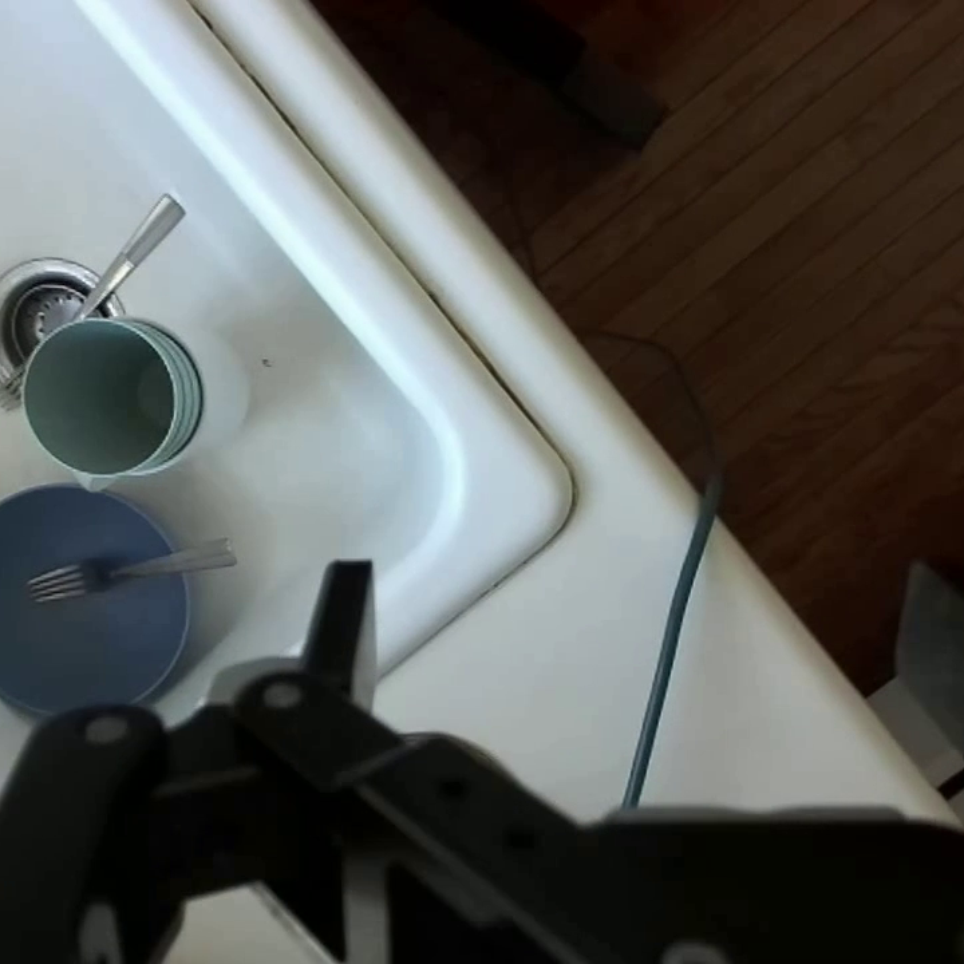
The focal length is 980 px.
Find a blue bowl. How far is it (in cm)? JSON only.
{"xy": [70, 654], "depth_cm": 71.6}
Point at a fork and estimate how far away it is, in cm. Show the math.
Position in the image: (89, 577)
Edge pixels: (29, 590), (232, 548)
Span in pixels = √((232 − 29)² + (590 − 548)²) = 207 px
True span ≈ 15.6 cm
Distance from the camera = focal length × true span ÷ span in pixels = 980 × 15.6 ÷ 207 = 73.9 cm
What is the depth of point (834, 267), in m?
1.46
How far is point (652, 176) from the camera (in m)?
1.44
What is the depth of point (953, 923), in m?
0.08
